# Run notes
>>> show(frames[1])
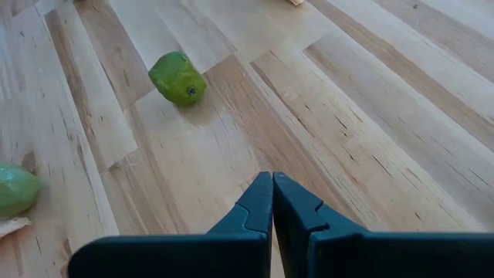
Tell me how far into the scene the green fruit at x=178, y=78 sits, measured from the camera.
207 mm.
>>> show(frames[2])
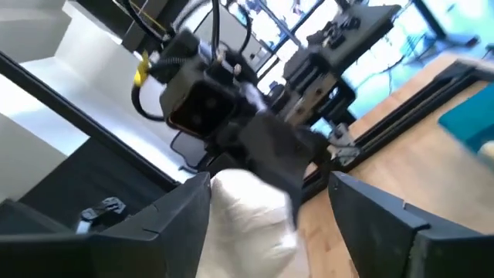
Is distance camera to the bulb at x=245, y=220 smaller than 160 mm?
Yes.
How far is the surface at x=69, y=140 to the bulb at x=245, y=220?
2559 mm.
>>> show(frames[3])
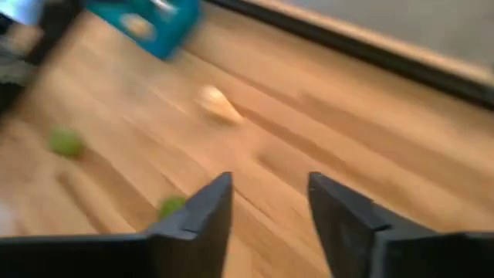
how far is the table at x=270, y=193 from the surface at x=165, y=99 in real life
231 mm.
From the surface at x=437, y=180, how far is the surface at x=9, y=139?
734 mm.
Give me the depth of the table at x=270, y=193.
313 mm.
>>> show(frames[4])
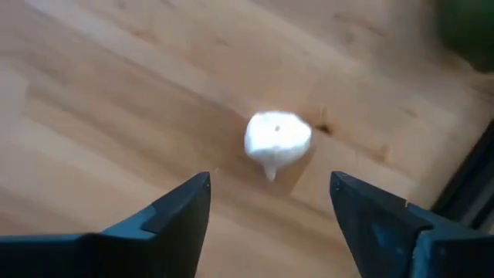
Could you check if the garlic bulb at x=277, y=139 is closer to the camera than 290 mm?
Yes.
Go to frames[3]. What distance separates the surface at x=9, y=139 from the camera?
506 mm.
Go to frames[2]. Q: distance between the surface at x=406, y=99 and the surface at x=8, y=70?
1020 mm.
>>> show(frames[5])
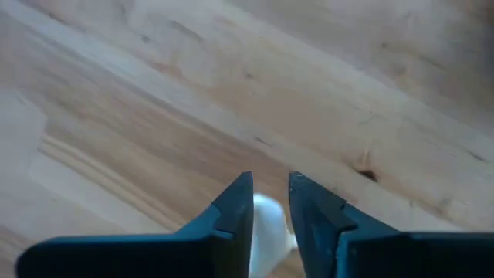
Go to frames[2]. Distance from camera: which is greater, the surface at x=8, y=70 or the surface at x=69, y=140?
The surface at x=69, y=140.
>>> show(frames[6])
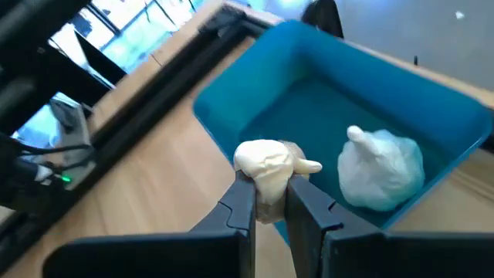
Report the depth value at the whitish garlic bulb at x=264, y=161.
99 mm.
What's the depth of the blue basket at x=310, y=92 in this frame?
263 mm.
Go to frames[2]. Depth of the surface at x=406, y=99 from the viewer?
653 mm.
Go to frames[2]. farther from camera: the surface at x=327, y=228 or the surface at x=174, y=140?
The surface at x=174, y=140.
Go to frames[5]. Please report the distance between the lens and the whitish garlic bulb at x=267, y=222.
129 mm.
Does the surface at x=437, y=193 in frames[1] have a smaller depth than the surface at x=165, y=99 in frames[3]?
Yes.
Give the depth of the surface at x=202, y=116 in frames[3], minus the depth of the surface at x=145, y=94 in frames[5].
246 mm.
